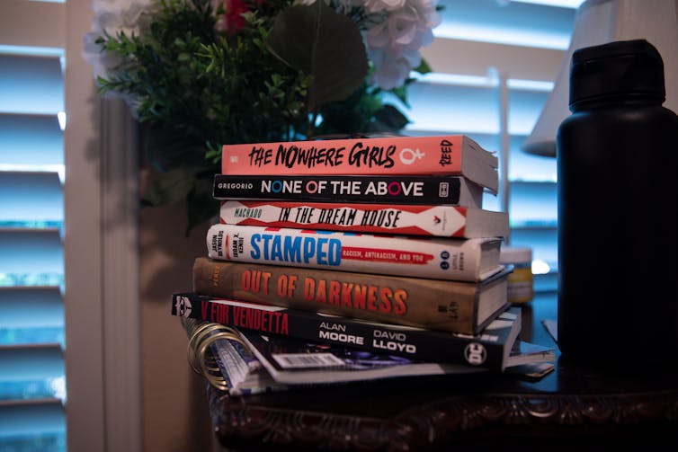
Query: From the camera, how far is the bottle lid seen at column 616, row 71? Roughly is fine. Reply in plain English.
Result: About 43 cm.
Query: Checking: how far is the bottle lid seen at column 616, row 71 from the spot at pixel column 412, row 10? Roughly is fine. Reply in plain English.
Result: My estimate is 24 cm.
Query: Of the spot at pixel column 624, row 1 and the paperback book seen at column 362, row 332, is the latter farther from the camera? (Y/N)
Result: N
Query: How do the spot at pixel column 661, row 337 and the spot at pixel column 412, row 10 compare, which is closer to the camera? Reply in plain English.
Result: Closer: the spot at pixel column 661, row 337
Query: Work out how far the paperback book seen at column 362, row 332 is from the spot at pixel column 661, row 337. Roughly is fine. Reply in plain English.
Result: Looks like 21 cm.
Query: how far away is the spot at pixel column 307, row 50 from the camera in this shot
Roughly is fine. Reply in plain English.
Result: It's 57 cm away.
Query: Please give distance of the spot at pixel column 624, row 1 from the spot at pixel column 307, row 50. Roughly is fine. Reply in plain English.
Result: ~33 cm
